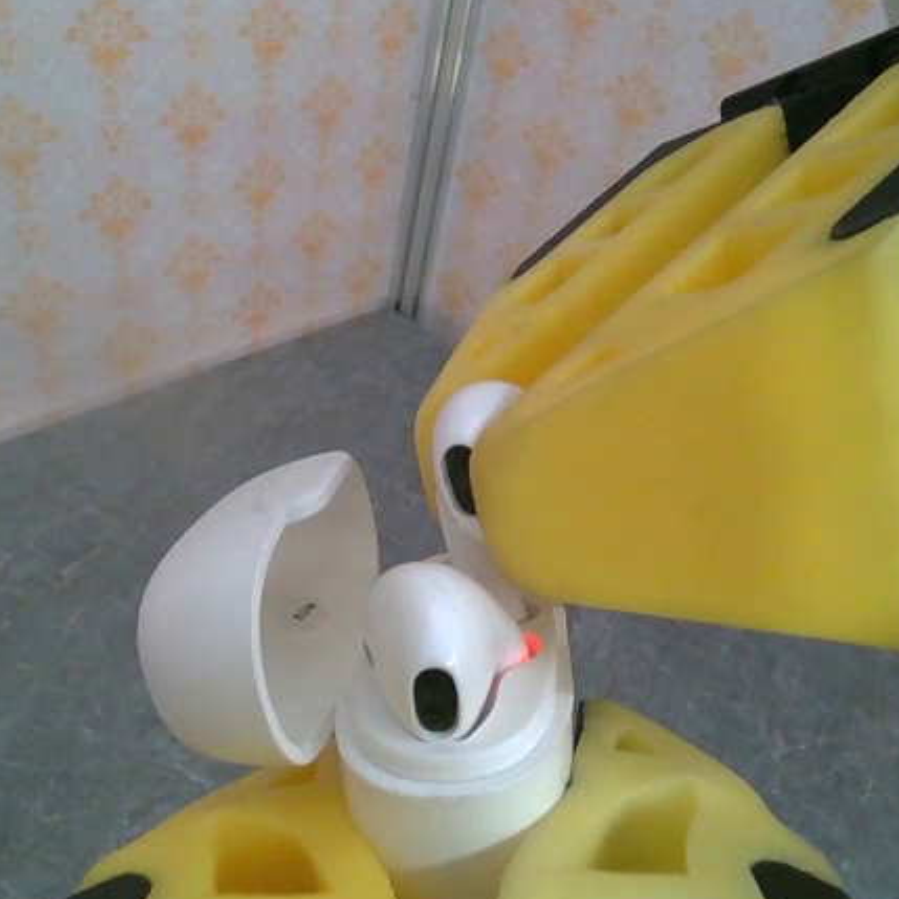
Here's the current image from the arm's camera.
Q1. Compute the position of the lid relative to the camera in mm. Axis convention: x right, y down, z forward.
A1. (-17, 15, 74)

Q2. What are the coordinates, in mm, of the white earbud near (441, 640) in a camera-centered frame with axes x right, y down, z forward?
A2. (0, 14, 65)

